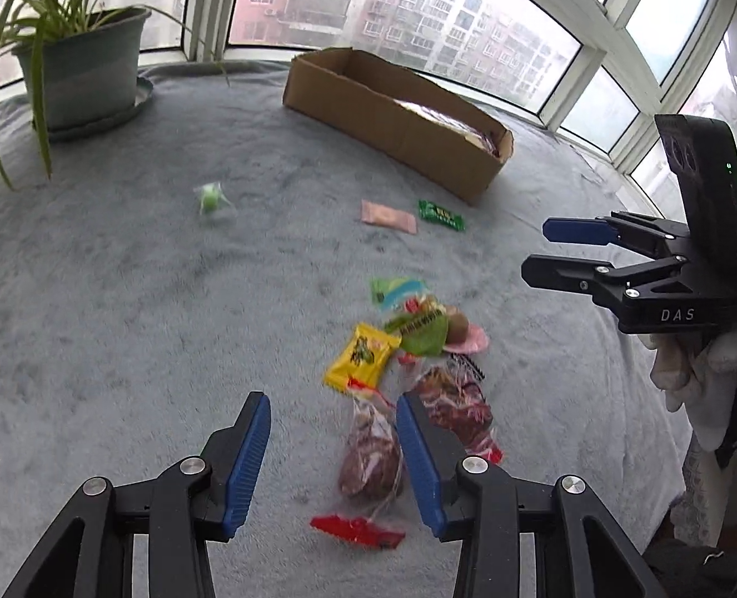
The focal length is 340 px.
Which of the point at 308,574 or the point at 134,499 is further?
the point at 308,574

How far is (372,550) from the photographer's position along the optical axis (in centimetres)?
13.7

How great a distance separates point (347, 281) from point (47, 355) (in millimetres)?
196

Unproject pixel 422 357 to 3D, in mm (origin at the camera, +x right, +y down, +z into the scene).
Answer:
(35, 37, 213)

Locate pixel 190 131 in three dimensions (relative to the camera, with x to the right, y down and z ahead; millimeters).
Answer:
(-166, -164, 266)

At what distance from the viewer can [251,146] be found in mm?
279

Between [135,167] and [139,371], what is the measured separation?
0.182 metres

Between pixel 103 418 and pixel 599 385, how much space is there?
385mm

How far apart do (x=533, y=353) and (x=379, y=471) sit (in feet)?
0.576

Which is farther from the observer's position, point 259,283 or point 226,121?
point 226,121

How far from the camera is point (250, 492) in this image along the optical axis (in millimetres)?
74

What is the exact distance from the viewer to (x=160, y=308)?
0.551ft

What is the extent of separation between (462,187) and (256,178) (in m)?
0.205

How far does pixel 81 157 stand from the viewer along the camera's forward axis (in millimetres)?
206

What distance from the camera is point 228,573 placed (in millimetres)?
107

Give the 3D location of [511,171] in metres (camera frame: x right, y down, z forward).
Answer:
(0.220, -0.193, 0.463)

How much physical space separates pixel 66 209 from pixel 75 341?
0.390 ft

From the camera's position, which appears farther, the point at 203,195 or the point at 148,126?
the point at 148,126

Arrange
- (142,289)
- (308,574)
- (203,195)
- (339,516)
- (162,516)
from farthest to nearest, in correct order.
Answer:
(203,195)
(142,289)
(339,516)
(308,574)
(162,516)

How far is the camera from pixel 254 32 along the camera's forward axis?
38.2 centimetres

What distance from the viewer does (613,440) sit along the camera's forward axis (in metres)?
0.238

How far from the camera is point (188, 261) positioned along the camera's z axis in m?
0.191

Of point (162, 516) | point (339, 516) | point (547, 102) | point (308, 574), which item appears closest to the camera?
point (162, 516)
